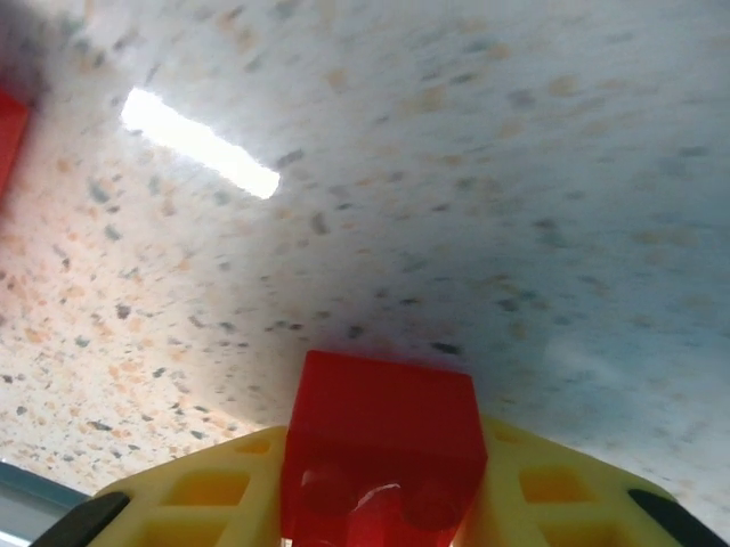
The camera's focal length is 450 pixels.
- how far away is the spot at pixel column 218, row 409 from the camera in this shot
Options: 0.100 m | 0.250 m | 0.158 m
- 0.100 m
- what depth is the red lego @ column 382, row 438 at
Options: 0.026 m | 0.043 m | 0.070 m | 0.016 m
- 0.070 m
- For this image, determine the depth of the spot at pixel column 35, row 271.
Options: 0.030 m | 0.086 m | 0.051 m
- 0.086 m
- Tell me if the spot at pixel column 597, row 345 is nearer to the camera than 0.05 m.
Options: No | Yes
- No
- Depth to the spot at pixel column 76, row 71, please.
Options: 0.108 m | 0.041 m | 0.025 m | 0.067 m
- 0.067 m
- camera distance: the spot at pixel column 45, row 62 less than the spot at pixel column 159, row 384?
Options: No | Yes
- Yes
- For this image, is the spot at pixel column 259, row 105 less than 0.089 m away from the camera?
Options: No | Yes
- Yes
